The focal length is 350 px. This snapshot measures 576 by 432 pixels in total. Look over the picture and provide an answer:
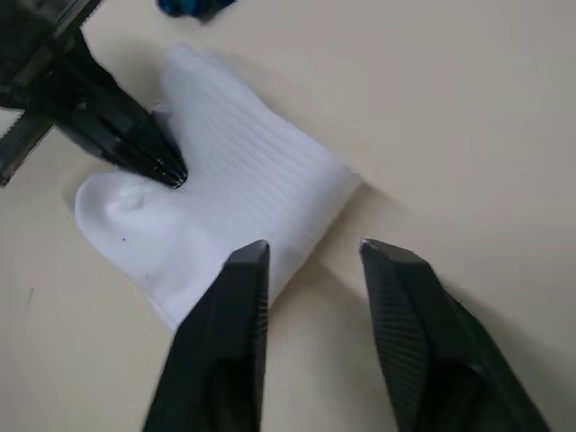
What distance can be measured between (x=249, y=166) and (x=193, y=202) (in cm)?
3.2

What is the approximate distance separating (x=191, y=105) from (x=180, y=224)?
5.7 cm

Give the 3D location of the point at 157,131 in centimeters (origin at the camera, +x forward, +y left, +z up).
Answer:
(15.7, 5.7, 3.6)

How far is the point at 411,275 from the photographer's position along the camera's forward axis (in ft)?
0.237

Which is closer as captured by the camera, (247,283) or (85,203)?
(247,283)

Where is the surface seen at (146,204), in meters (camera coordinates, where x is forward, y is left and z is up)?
(0.164, 0.065, 0.004)

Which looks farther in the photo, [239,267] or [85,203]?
[85,203]

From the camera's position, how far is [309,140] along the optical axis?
13.3 cm

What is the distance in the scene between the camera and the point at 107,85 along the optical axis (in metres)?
0.155

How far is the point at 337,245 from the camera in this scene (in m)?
0.127

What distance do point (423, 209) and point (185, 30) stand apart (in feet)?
0.666

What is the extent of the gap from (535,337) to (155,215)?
14.8cm

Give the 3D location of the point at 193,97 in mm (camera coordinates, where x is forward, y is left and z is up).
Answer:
(167, 44, 54)

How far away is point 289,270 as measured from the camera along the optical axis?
122 mm

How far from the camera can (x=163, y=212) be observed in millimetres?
160

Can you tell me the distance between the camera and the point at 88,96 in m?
0.153

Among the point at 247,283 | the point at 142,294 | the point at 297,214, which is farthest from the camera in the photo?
the point at 142,294

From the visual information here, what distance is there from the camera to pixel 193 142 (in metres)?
0.164

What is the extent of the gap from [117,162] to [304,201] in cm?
8.7

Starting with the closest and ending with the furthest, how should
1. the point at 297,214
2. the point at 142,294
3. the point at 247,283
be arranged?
1. the point at 247,283
2. the point at 297,214
3. the point at 142,294

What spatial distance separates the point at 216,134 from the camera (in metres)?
0.157
